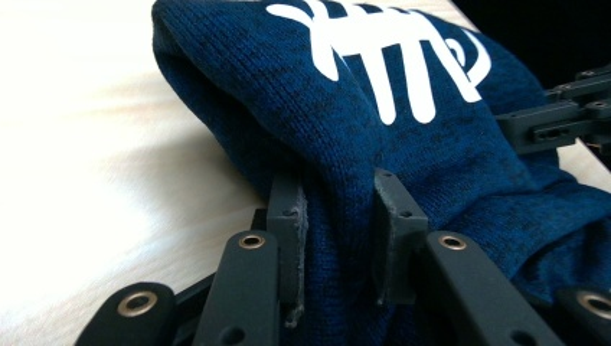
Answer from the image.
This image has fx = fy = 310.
Question: Has the point at (95,139) got more than 50 mm of space between it and the camera?
Answer: Yep.

Question: What is the Euclidean distance between the point at (397,156) and the point at (95,139)?
Answer: Roughly 116 mm.

Question: How far away from the viewer does the point at (120,165) sit?
Answer: About 121 mm from the camera.

